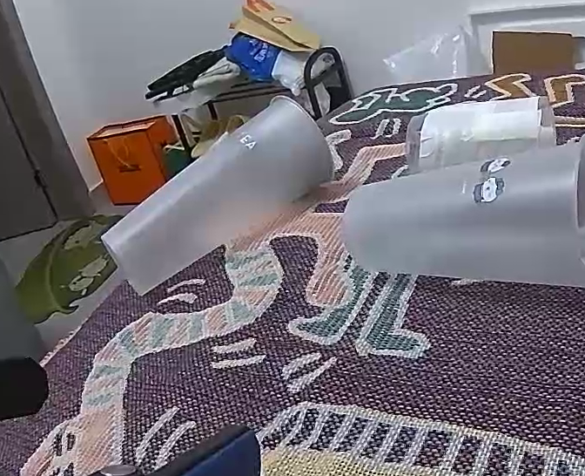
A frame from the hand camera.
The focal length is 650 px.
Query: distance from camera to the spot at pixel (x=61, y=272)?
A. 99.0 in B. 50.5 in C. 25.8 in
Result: A
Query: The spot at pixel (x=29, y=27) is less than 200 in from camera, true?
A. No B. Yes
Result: B
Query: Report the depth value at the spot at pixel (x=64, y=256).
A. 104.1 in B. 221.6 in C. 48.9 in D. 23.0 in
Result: A
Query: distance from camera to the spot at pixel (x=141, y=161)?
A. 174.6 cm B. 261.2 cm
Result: B
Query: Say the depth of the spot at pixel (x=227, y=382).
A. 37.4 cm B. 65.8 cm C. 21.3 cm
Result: A
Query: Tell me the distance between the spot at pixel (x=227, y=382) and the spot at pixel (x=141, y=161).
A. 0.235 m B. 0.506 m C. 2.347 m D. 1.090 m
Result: C
